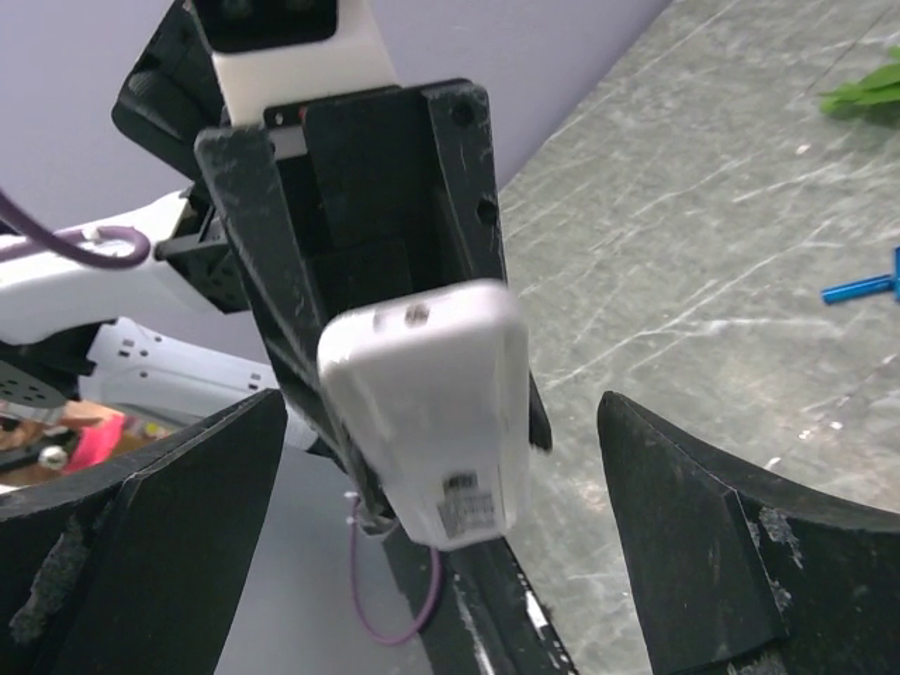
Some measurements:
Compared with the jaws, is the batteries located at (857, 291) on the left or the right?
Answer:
Right
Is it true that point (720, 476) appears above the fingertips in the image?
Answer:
No
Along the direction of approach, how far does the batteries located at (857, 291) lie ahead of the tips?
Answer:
0.199 meters
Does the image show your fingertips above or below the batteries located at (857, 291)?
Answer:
Below
